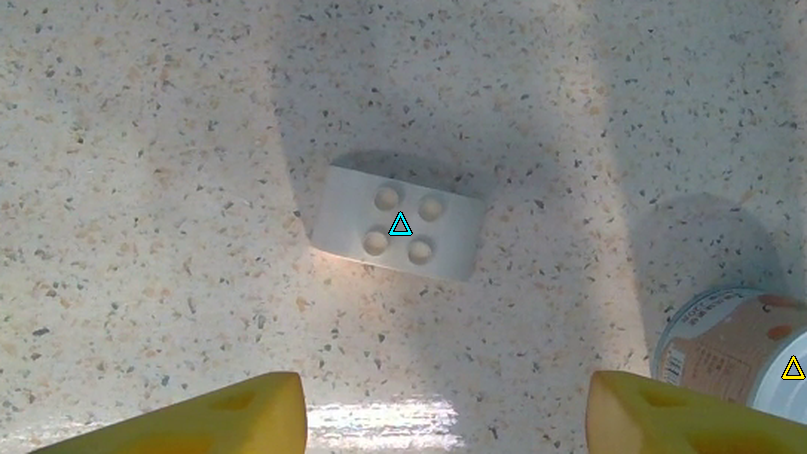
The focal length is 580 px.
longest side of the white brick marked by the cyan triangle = 6.0 centimetres.
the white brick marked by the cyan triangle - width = 3.1 centimetres.
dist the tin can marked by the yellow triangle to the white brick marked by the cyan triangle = 13.7 centimetres.
